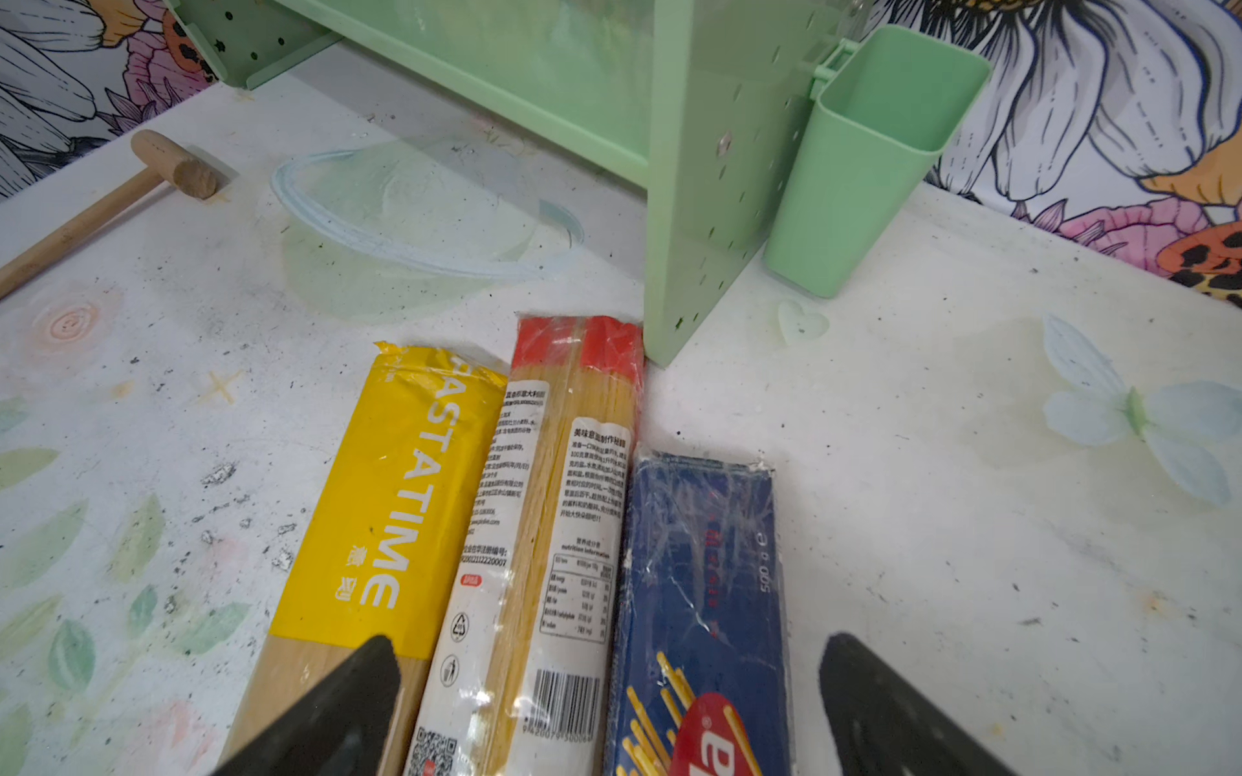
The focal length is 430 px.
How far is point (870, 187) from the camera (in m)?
0.212
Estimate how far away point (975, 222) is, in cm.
31.7
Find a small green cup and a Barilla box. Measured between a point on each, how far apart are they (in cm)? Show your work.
Small green cup: pixel (894, 101), depth ≈ 24.8 cm
Barilla box: pixel (700, 693), depth ≈ 16.1 cm
Offset in the image plane ≈ 29.4 cm
Depth offset = 24.8 − 16.1 = 8.7 cm
Total distance = √(offset in the image plane² + depth offset²) = √(29.4² + 8.7²) = 30.7 cm
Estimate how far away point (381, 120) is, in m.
0.395
